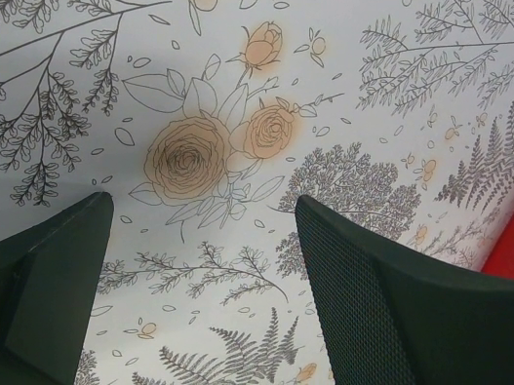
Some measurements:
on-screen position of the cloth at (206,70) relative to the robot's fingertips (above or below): above
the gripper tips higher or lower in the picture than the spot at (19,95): lower
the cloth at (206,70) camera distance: 149mm
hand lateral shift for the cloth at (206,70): right by 2mm
